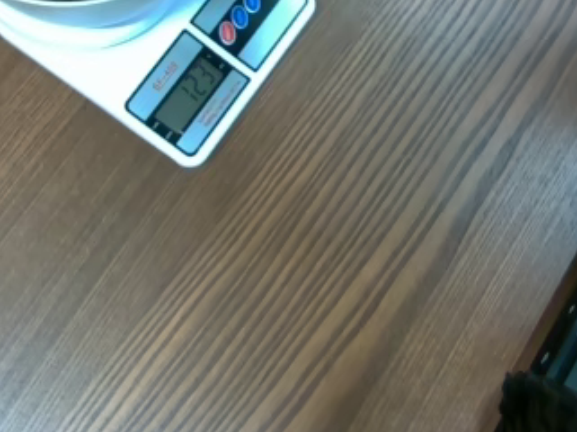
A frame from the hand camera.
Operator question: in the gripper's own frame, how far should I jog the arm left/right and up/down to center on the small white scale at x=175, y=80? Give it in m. Left: 0.046 m, then down: 0.029 m.
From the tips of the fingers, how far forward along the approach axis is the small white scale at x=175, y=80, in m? ~0.303 m.
